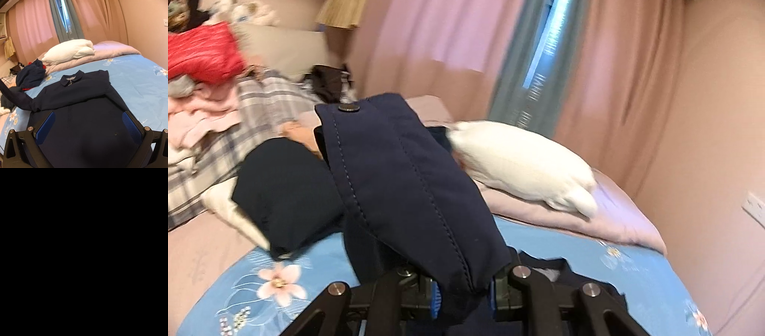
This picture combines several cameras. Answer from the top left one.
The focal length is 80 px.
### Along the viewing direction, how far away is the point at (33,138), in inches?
2.0 inches

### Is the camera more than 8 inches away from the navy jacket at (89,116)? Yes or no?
yes

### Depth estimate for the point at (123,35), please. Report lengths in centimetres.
122.4 centimetres

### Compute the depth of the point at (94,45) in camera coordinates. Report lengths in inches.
44.2 inches

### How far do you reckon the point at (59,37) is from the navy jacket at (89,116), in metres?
1.410 metres

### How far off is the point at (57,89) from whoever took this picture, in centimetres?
50.1 centimetres

